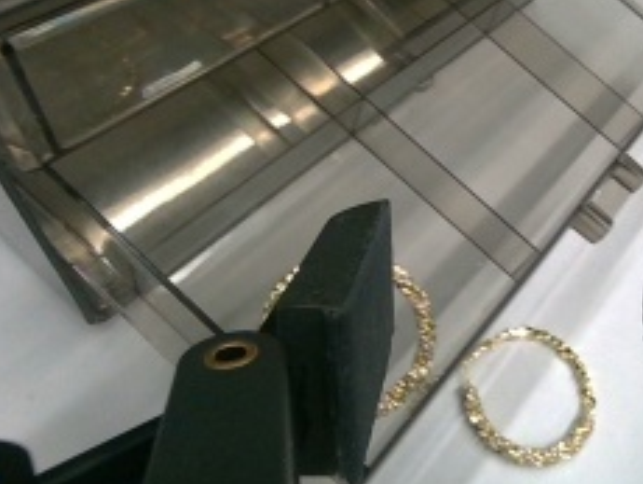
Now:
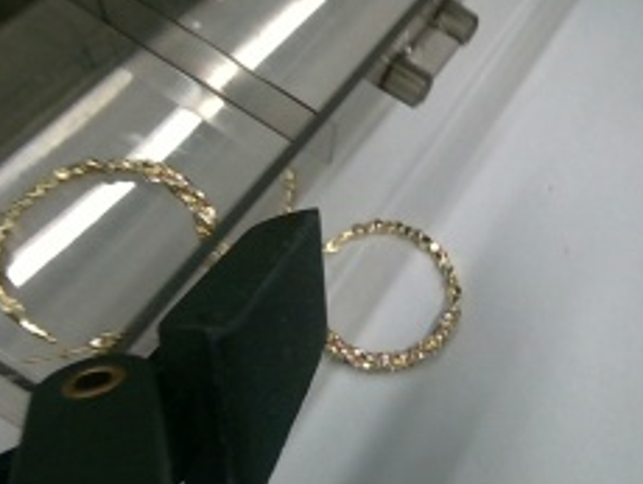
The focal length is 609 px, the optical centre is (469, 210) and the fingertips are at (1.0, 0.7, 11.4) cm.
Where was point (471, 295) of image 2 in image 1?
[604, 408]
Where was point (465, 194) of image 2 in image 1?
[601, 313]
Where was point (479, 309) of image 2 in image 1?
[610, 422]
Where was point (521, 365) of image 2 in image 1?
[642, 479]
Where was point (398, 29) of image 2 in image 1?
[595, 186]
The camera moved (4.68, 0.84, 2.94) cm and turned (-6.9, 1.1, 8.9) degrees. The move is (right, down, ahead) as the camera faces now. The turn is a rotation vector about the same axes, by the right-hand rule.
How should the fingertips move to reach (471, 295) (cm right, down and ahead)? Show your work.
Match in image 1: (604, 408)
Lens distortion: small
With the camera's turn undone = (604, 408) rotated by (6.9, -1.1, -8.9) degrees = (611, 308)
Parallax in x = 611 − 471 = 140 px
Pixels from centre = 611 − 469 = 142 px
Depth = (focal length × move right − pixels from centre × move ahead) / parallax = (609 × 4.68 − 142 × 2.94) / 140 = (2850.12 − 417.48) / 140 = 2432.64 / 140 = 17.4 cm
Right of the camera = (x − centre x) × depth / focal length = (471 − 469) × 17.4 / 609 = 0.1 cm
Down from the camera = (y − centre y) × depth / focal length = (295 − 210) × 17.4 / 609 = 2.4 cm
Offset = (right, down, depth) − fingertips = (0.1, 2.4, 17.4) − (1.0, 0.7, 11.4) = (-0.9, 1.7, 6.0) cm
Would closing now pinch that exact spot? no
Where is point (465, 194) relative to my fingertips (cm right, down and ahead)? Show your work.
Match in image 1: (601, 313)
Lens distortion: small
With the camera's turn undone = (601, 313) rotated by (6.9, -1.1, -8.9) degrees = (596, 218)
Parallax in x = 596 − 465 = 131 px
Pixels from centre = 596 − 469 = 127 px
Depth = (focal length × move right − pixels from centre × move ahead) / parallax = (609 × 4.68 − 127 × 2.94) / 131 = (2850.12 − 373.38) / 131 = 2476.74 / 131 = 18.9 cm
Right of the camera = (x − centre x) × depth / focal length = (465 − 469) × 18.9 / 609 = -0.1 cm
Down from the camera = (y − centre y) × depth / focal length = (194 − 210) × 18.9 / 609 = -0.5 cm
Offset = (right, down, depth) − fingertips = (-0.1, -0.5, 18.9) − (1.0, 0.7, 11.4) = (-1.1, -1.2, 7.5) cm
Would closing now pinch that exact spot? no
